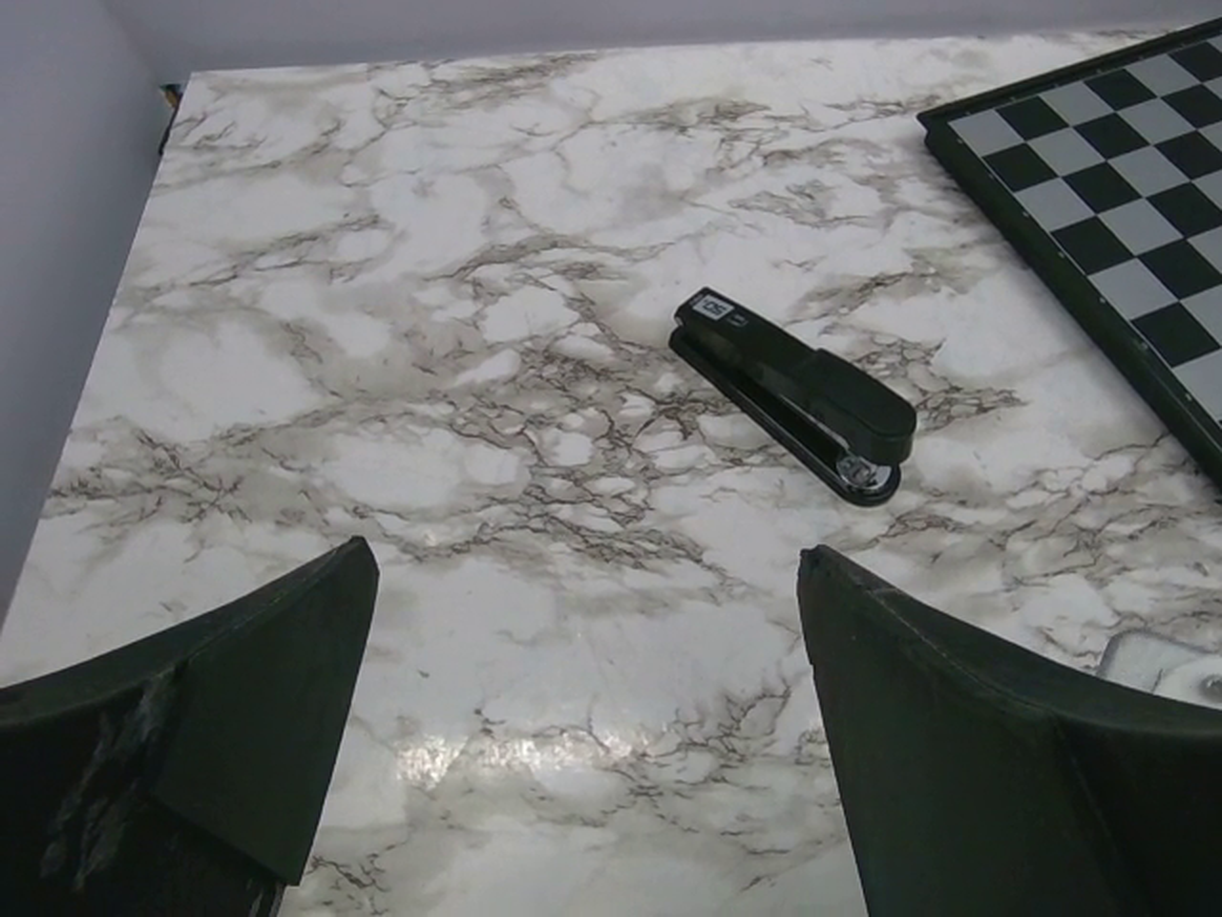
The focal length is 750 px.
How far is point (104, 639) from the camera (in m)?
0.37
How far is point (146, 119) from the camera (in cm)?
57.4
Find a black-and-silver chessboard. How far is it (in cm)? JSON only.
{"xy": [1093, 161], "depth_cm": 47.3}
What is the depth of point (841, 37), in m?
0.57
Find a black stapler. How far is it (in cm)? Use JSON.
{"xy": [833, 415], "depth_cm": 36.6}
